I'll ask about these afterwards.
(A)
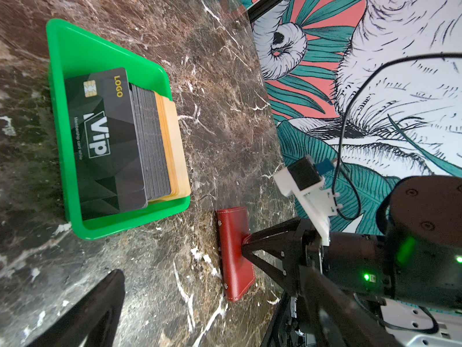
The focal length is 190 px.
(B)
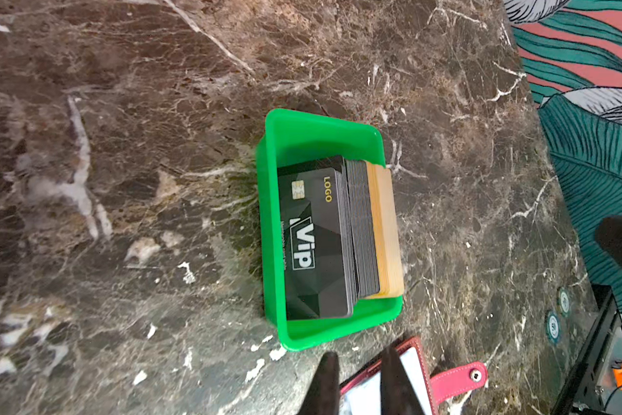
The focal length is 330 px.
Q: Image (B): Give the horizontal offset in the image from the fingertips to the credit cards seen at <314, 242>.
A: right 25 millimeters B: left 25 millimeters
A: B
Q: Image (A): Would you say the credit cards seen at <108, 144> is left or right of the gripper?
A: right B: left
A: B
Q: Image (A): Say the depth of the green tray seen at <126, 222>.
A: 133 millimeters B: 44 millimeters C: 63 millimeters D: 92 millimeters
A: A
